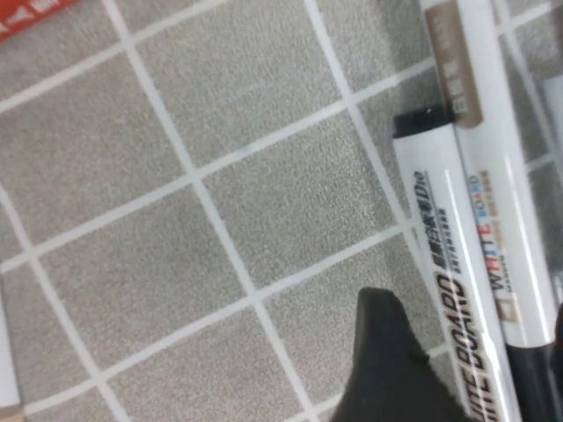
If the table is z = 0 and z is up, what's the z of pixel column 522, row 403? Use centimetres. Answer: Relative to the table, the height of pixel column 522, row 403 is 1.8 cm.
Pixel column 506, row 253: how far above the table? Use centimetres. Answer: Pixel column 506, row 253 is 2.1 cm above the table.
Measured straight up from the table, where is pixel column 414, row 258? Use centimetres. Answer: Pixel column 414, row 258 is 0.0 cm above the table.
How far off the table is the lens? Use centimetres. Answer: The lens's height over the table is 14.9 cm.
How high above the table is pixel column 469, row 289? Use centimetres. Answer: Pixel column 469, row 289 is 1.7 cm above the table.
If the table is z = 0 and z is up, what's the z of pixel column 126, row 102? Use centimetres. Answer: Measured up from the table, pixel column 126, row 102 is at 0.0 cm.
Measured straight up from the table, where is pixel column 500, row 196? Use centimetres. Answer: Relative to the table, the height of pixel column 500, row 196 is 2.1 cm.
